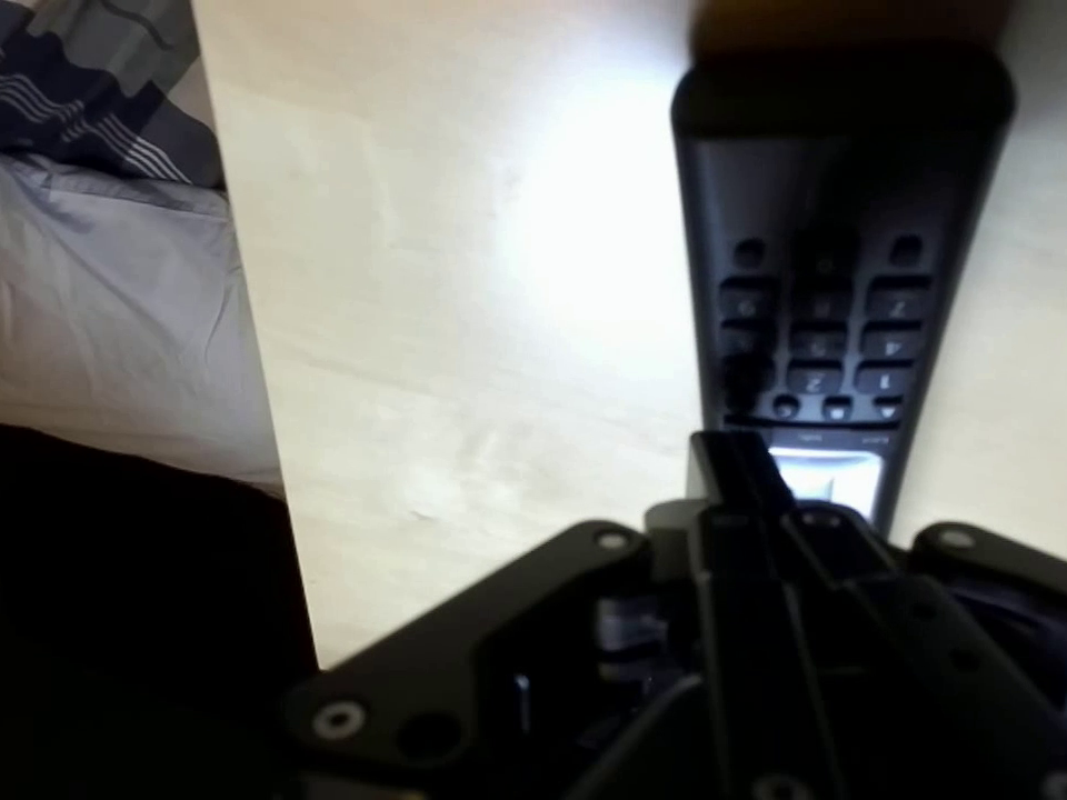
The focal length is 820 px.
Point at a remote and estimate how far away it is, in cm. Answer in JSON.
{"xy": [836, 140], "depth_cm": 12.3}
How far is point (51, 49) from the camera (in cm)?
61.9
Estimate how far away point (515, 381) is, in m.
0.219
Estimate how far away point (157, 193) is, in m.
0.714
